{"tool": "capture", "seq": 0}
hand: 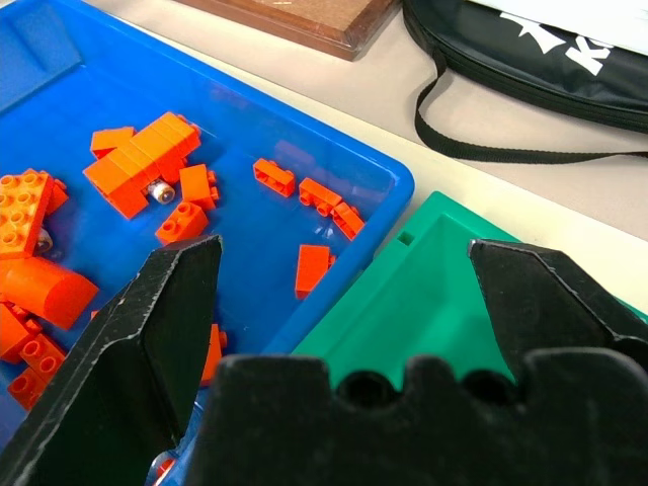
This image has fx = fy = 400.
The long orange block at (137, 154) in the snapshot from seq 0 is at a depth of 25.1 cm.
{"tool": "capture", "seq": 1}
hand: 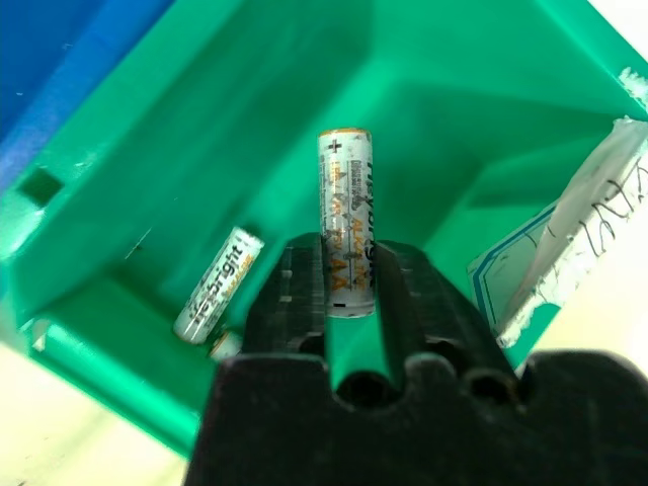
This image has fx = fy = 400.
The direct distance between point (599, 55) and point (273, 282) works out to 9.7 cm.
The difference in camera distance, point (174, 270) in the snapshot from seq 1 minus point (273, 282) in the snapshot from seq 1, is 8.1 cm.
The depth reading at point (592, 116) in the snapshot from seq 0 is 28.3 cm.
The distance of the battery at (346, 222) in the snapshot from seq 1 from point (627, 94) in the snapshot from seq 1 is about 7.9 cm.
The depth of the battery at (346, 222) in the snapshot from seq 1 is 10.9 cm.
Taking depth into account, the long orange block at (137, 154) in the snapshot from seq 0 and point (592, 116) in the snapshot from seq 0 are 31.4 cm apart.
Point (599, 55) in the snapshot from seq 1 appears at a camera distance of 9.8 cm.
